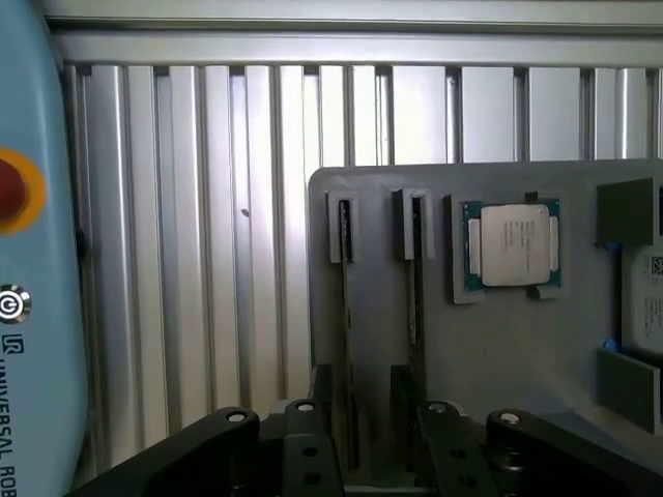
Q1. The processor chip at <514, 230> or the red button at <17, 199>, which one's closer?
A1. the red button

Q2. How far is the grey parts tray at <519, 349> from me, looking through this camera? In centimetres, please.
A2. 22.9 centimetres

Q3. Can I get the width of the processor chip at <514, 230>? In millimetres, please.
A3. 38 millimetres

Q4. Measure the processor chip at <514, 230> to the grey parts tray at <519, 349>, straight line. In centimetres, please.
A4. 6.9 centimetres

